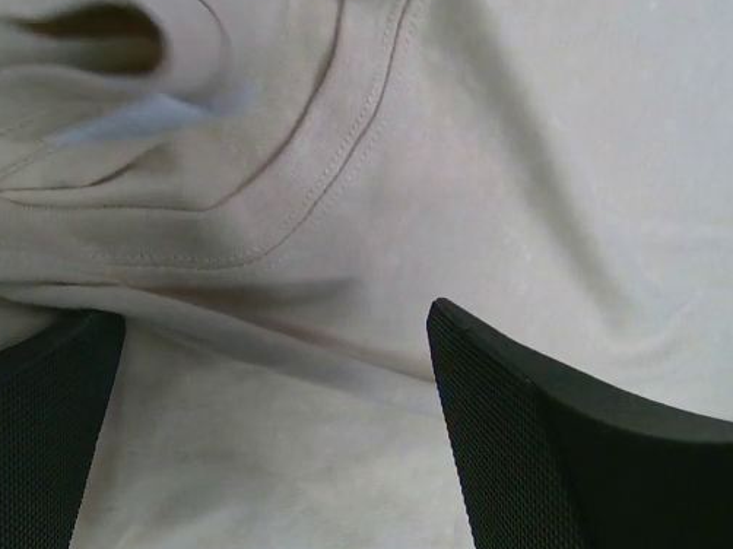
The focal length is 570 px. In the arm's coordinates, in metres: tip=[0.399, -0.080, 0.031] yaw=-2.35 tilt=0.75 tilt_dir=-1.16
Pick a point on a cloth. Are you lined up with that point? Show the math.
Cloth: at (497, 79)
Spot straight below the gripper: (260, 303)
Error right in the picture ≈ 0.074 m
Error up in the picture ≈ 0.062 m
Picture right, in the arm's axes = (cos(yaw), sin(yaw)) = (cos(-2.35), sin(-2.35)) = (-0.703, -0.711)
Picture up, in the arm's axes = (-sin(yaw), cos(yaw)) = (0.711, -0.703)
Move = error right × picture right + error up × picture up = 0.074 × (-0.703, -0.711) + 0.062 × (0.711, -0.703) = (-0.008, -0.096) m
New position = tip + move = (0.399, -0.080) + (-0.008, -0.096) = (0.391, -0.176) m
Length of the move = √((-0.008)² + (-0.096)²) = 0.096 m
Lined up (within 0.02 m)? 0.096 ≥ 0.02, so no
